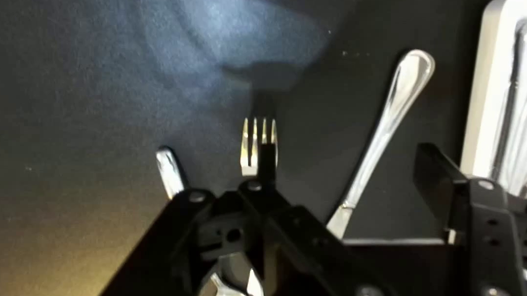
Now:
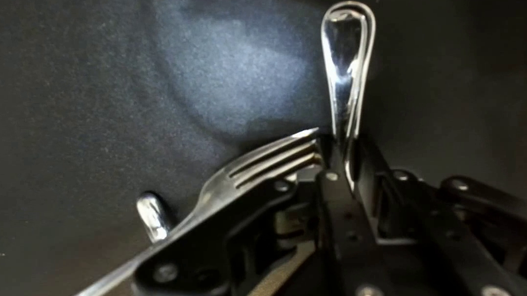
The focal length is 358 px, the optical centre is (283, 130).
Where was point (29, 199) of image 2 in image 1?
[66, 131]
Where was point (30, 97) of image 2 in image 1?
[91, 54]
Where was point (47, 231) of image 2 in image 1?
[74, 159]
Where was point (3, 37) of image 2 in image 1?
[82, 3]
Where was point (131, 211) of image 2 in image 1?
[149, 157]
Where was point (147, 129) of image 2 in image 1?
[180, 101]
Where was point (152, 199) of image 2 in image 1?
[169, 153]
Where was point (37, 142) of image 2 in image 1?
[86, 89]
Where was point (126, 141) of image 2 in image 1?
[160, 106]
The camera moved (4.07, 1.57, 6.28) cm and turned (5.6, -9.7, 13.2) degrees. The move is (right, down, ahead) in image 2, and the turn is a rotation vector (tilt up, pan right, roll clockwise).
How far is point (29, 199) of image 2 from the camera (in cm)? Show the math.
In image 1: (66, 131)
Lens distortion: small
Without the rotation = (66, 131) rotated by (-5.6, 9.7, -13.2) degrees = (149, 204)
Parallax in x = 149 - 29 = 120 px
Pixels from centre = 149 - 283 = -134 px
Depth = (focal length * move right - pixels from centre * move ahead) / parallax = (358 * 4.07 - (-134) * 6.28) / 120 = (1457.06 - (-841.52)) / 120 = 2298.58 / 120 = 19.2 cm
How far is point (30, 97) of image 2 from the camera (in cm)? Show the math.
In image 1: (91, 54)
Lens distortion: small
Without the rotation = (91, 54) rotated by (-5.6, 9.7, -13.2) degrees = (157, 129)
Parallax in x = 157 - 30 = 127 px
Pixels from centre = 157 - 283 = -126 px
Depth = (focal length * move right - pixels from centre * move ahead) / parallax = (358 * 4.07 - (-126) * 6.28) / 127 = (1457.06 - (-791.28)) / 127 = 2248.34 / 127 = 17.7 cm
